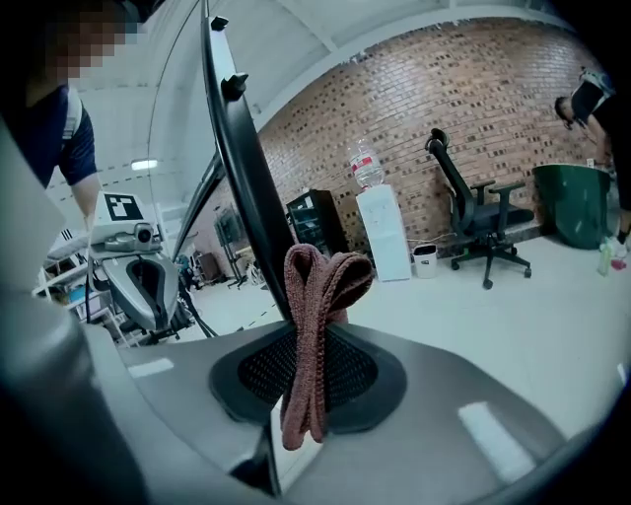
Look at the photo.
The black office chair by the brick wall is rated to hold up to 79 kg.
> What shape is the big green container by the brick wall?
It is round, like a tub.
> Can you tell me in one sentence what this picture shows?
A wide-angle view of a room with a brick wall shows a reddish-brown cloth hanging in the foreground, with a water dispenser, an office chair and people further back.
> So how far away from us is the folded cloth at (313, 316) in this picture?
Close to 10cm.
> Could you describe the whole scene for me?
A reddish-brown cloth hangs in the center foreground, close to a tall dark post and a smooth grey surface. Behind it are a white water dispenser, a black office chair and a large green container along a brick wall. One person stands at the left near a grey device with a black-and-white marker, and another bends over at the far right.
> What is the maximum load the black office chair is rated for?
79 kg
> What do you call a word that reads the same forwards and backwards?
A palindrome
